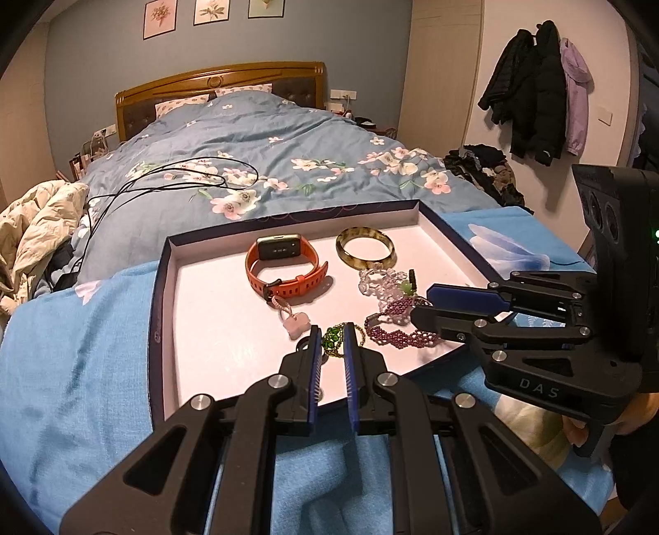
**Do you think the spot at pixel column 531, row 140 or the spot at pixel column 406, row 68 is closer to the camera?**
the spot at pixel column 531, row 140

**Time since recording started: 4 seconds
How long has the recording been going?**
4 seconds

**Check whether the spot at pixel column 402, row 230 lies at a greater depth than the spot at pixel column 154, row 159.**
no

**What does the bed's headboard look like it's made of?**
It looks like brown wood with a darker padded panel in the middle.

**Of the two, the bed @ column 255, row 135 and the spot at pixel column 434, row 303, which is closest to the camera?**
the spot at pixel column 434, row 303

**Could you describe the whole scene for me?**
A shallow white tray with dark edges holds a smartwatch with an orange band and several bracelets, resting on blue fabric. Black gripper jaws reach in from the bottom, and another black gripper device is held at the right. Behind them is a bedroom with a floral-covered bed, framed pictures on a grey wall and jackets hanging on the right.

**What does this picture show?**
It shows two black gripper devices around a white tray of bracelets and a smartwatch in a bedroom.

